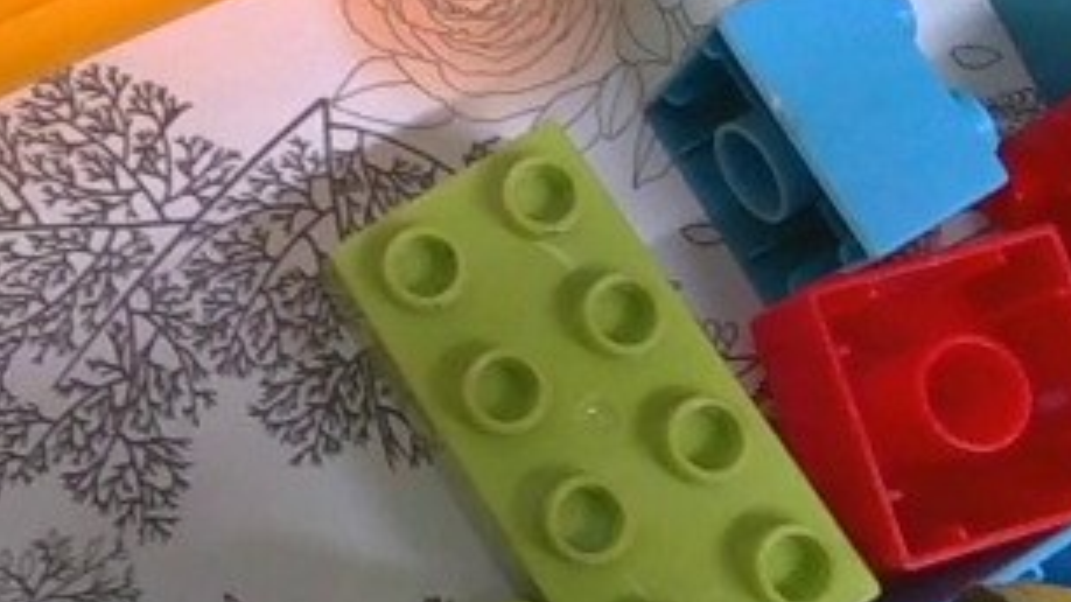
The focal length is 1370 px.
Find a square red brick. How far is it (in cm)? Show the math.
Location: (953, 393)
Edge pixels: (906, 262), (997, 545)
Size in pixels = √((997 - 906)² + (545 - 262)²) = 297 px
Real size ≈ 3.1 cm
Depth = focal length × real size / size in pixels = 1370 × 3.1 / 297 = 14.3 cm
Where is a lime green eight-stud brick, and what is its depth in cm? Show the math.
Location: (607, 435)
Edge pixels: (484, 510), (716, 353)
Size in pixels = √((716 - 484)² + (510 - 353)²) = 280 px
Real size ≈ 3.1 cm
Depth = focal length × real size / size in pixels = 1370 × 3.1 / 280 = 15.2 cm
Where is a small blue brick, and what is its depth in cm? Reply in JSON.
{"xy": [824, 110], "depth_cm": 14.9}
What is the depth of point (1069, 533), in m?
0.144
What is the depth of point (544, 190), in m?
0.157
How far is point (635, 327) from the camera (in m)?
0.152
